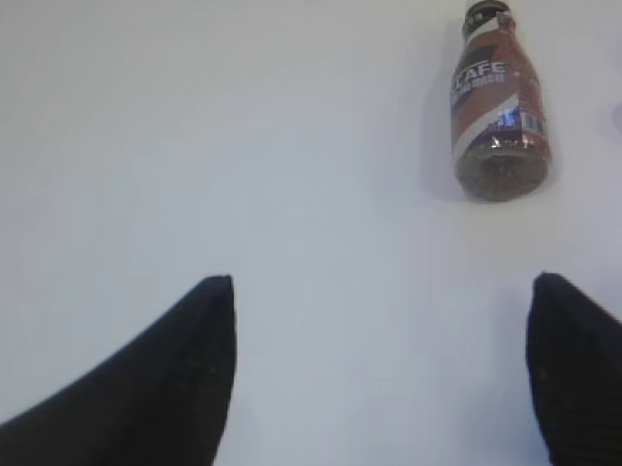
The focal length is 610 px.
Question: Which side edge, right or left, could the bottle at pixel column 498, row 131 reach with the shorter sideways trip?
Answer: right

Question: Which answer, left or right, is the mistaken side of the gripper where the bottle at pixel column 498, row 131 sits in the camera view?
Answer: left

